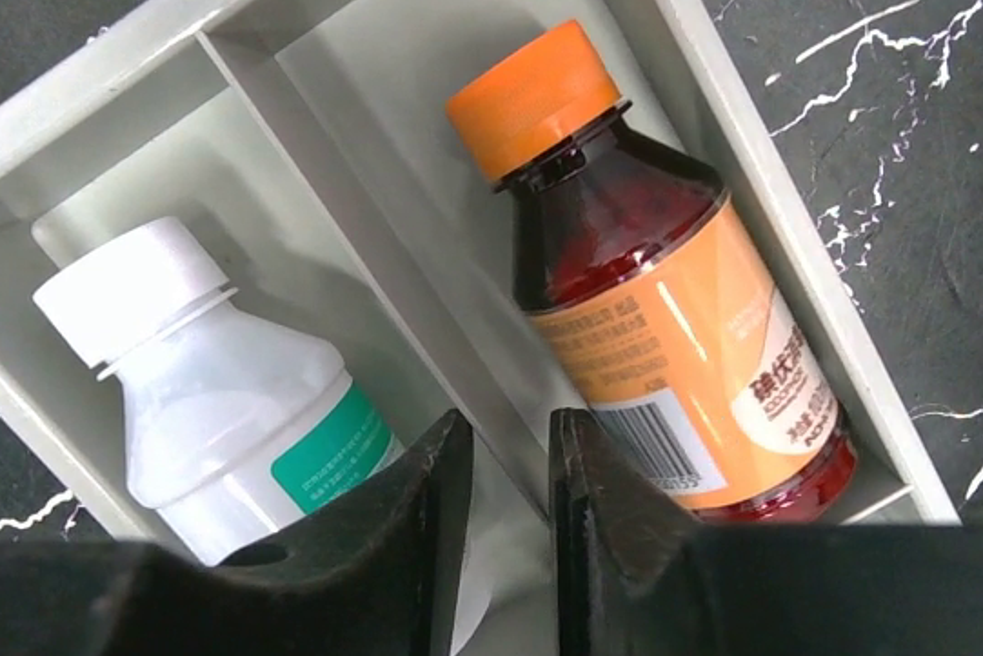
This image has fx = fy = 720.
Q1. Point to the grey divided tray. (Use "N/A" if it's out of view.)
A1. (738, 169)

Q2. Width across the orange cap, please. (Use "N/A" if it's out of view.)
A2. 1.5 cm

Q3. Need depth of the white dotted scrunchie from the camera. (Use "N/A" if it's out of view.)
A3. N/A

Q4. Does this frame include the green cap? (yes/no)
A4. No

